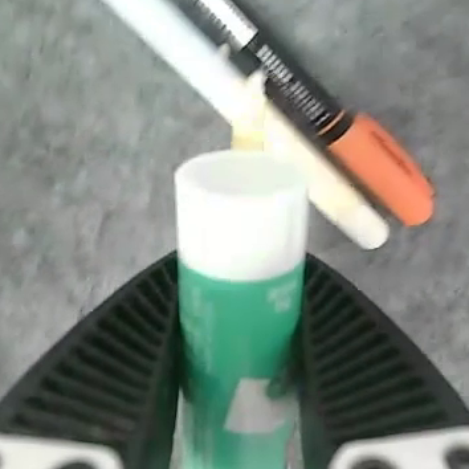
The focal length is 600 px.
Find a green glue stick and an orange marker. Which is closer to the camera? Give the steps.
Green glue stick: pixel (241, 202), depth ~ 9.2 cm
Orange marker: pixel (350, 137), depth ~ 18.2 cm
Compare the depths: 9.2 < 18.2
Closer: green glue stick
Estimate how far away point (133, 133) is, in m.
0.182
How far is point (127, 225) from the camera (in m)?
0.187
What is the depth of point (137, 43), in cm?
17.6
